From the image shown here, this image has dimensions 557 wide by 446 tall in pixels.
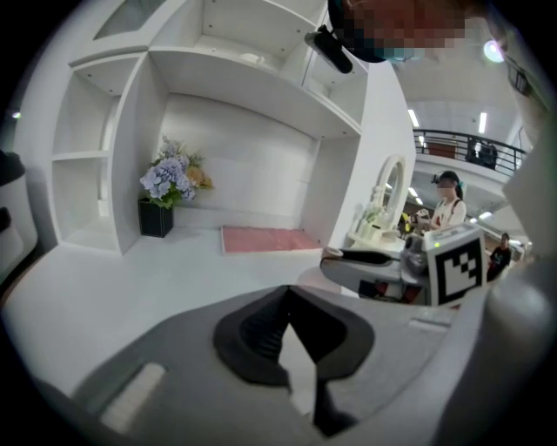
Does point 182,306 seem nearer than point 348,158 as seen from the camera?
Yes

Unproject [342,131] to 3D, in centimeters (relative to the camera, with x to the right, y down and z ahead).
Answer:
(34.2, -50.2, 60.9)

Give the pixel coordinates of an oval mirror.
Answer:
(392, 187)

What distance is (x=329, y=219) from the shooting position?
2.402 ft

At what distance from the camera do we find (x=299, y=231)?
935 millimetres

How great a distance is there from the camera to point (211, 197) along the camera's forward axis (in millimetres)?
683

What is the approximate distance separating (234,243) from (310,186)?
24.34 inches

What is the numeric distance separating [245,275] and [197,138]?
2.283ft

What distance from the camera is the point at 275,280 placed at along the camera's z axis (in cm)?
44.3

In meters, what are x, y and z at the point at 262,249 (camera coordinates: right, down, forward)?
(-0.089, 0.132, 0.615)

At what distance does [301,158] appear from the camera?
2.662ft

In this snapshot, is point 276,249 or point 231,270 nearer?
point 231,270

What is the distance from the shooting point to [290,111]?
54.7 centimetres

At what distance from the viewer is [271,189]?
81.4 cm

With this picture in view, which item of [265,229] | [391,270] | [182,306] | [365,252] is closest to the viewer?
[391,270]

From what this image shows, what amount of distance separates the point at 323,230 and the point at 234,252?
513 millimetres

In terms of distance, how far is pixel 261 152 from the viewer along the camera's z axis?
2.305 ft

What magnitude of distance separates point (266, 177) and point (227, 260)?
1.738 ft
